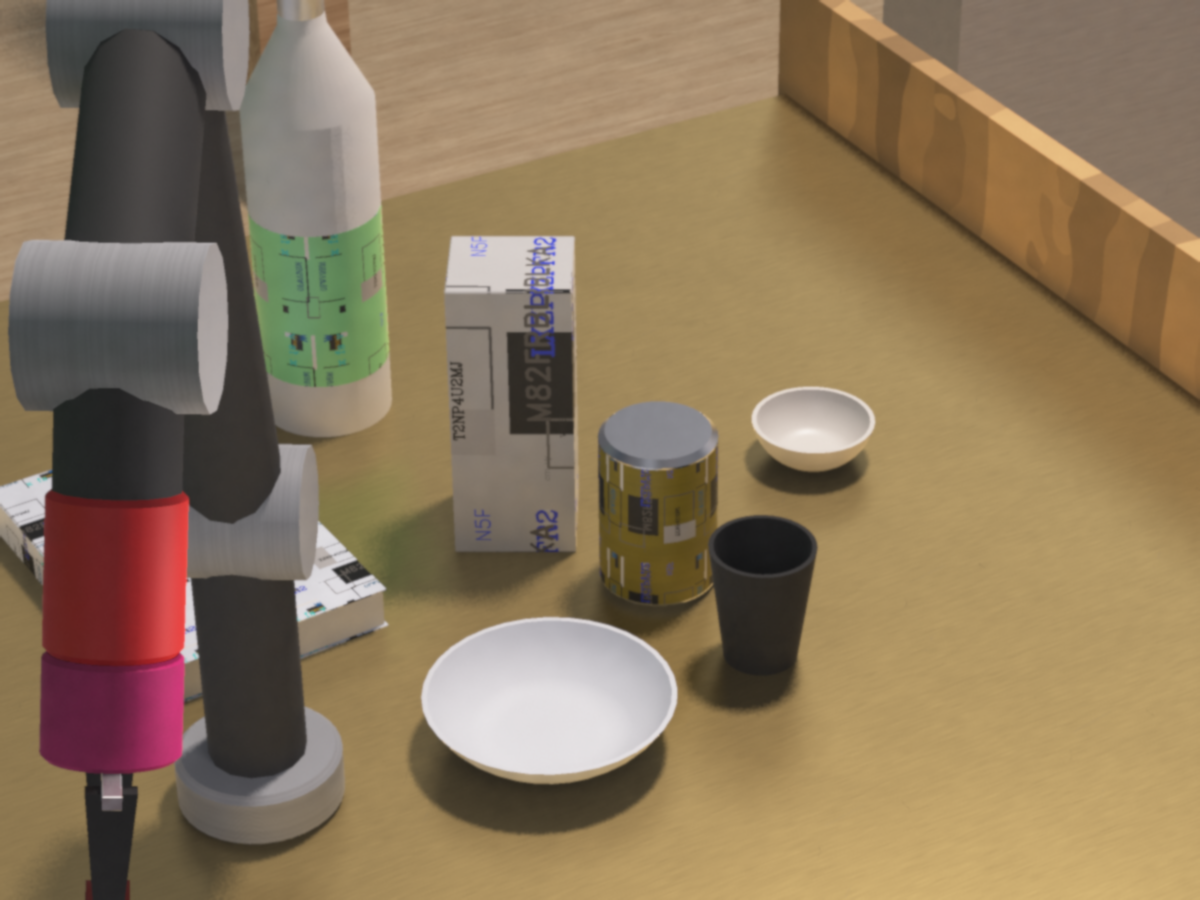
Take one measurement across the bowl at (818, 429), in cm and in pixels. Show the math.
True size ≈ 7.8 cm
Opposite edges: (754, 429), (872, 429)
Size in pixels = 872 − 754 = 118 px
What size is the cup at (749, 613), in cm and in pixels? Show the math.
True size ≈ 9.5 cm
Opposite edges: (739, 670), (768, 515)
Size in pixels = √((768 − 739)² + (670 − 515)²) = 158 px
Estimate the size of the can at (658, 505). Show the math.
True size ≈ 12.7 cm
Opposite edges: (658, 401), (658, 606)
Size in pixels = 606 − 401 = 205 px
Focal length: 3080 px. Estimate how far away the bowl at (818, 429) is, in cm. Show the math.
Distance from the camera = focal length × true size ÷ size in pixels = 3080 × 7.8 ÷ 118 = 203.6 cm
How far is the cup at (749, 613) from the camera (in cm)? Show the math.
Distance from the camera = focal length × true size ÷ size in pixels = 3080 × 9.5 ÷ 158 = 185.2 cm
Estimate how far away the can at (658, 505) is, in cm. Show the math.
Distance from the camera = focal length × true size ÷ size in pixels = 3080 × 12.7 ÷ 205 = 190.8 cm
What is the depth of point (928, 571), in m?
1.946
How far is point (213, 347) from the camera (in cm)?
130.4
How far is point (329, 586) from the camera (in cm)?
189.0
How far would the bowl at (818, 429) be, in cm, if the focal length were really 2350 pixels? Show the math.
Distance from the camera = focal length × true size ÷ size in pixels = 2350 × 7.8 ÷ 118 = 155.3 cm
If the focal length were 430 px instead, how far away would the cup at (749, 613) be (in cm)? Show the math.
Distance from the camera = focal length × true size ÷ size in pixels = 430 × 9.5 ÷ 158 = 25.9 cm
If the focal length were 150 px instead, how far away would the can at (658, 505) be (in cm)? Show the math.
Distance from the camera = focal length × true size ÷ size in pixels = 150 × 12.7 ÷ 205 = 9.3 cm
